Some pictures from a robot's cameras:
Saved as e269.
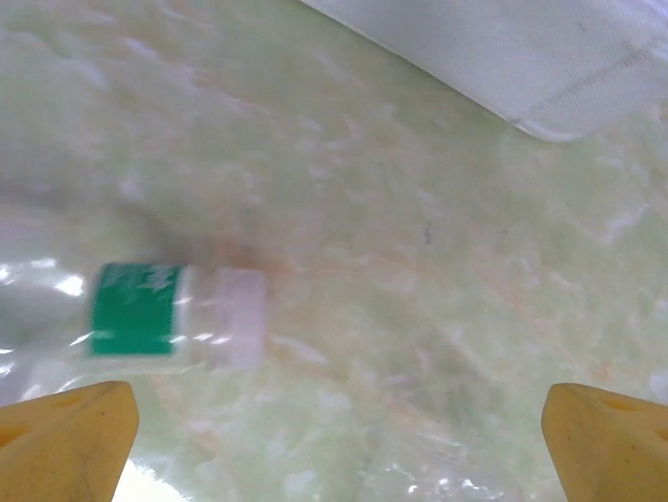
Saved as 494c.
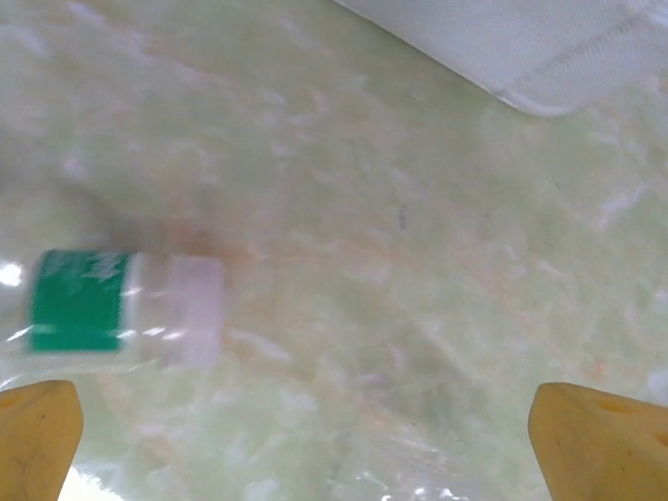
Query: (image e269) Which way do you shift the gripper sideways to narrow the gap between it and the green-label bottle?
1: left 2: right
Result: 1
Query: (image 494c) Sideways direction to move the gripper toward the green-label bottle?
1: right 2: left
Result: 2
